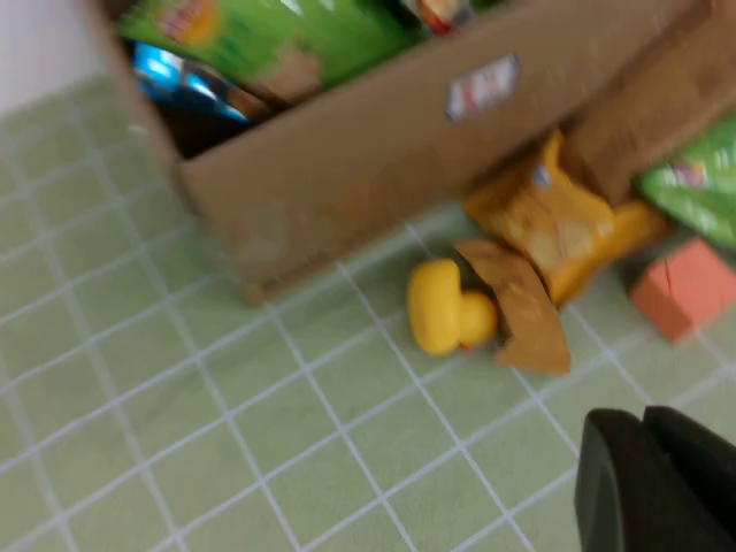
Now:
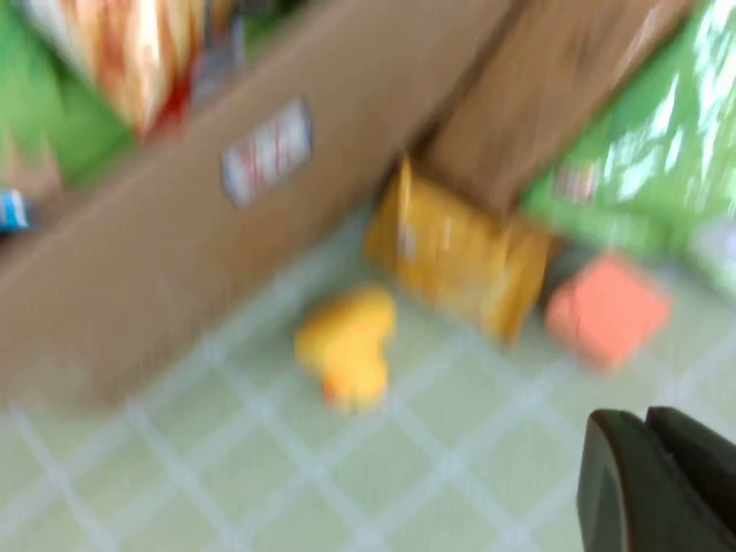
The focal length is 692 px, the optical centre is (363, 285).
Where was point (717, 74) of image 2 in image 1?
out of view
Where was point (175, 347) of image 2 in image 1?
[322, 264]
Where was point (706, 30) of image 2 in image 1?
out of view
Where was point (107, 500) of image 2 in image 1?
[241, 378]
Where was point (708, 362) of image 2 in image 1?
out of view
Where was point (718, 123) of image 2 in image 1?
out of view
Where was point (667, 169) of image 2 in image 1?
out of view
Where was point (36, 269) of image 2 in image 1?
[316, 130]
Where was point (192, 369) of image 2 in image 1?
[327, 289]
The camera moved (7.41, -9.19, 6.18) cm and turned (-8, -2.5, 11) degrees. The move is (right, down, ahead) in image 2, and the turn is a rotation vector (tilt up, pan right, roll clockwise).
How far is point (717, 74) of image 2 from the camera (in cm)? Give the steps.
In image 1: out of view, so can't triangulate
Depth by eye ≈ 25.8 cm
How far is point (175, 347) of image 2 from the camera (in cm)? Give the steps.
In image 1: (322, 264)
Lens distortion: small
Corrected for the turn = (322, 264) rotated by (8, 2.5, -11) degrees = (339, 172)
Disparity in y = 172 − 347 = -175 px
Pixels from centre = 172 − 285 = -113 px
Depth = (focal length × move down − pixels from centre × move ahead) / disparity = (692 × (-9.19) − (-113) × 6.18) / (-175) = (-6359.48 − (-698.34)) / (-175) = -5661.14 / (-175) = 32.3 cm
